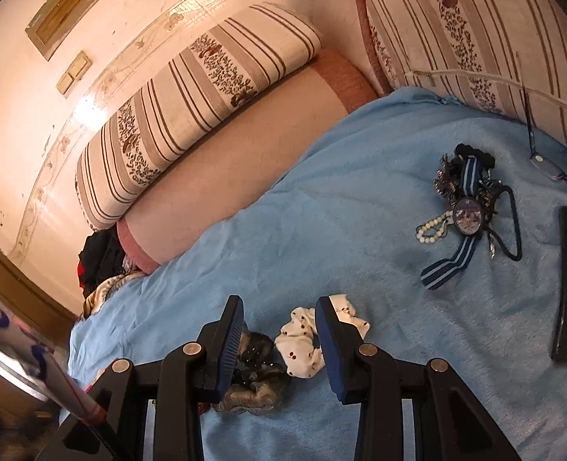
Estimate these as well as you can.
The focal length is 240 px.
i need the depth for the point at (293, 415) 7.1 in.
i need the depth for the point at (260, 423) 7.4 in.
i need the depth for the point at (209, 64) 17.0 in.
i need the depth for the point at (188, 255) 20.8 in.
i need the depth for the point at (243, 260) 15.1 in.
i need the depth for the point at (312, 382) 7.8 in.
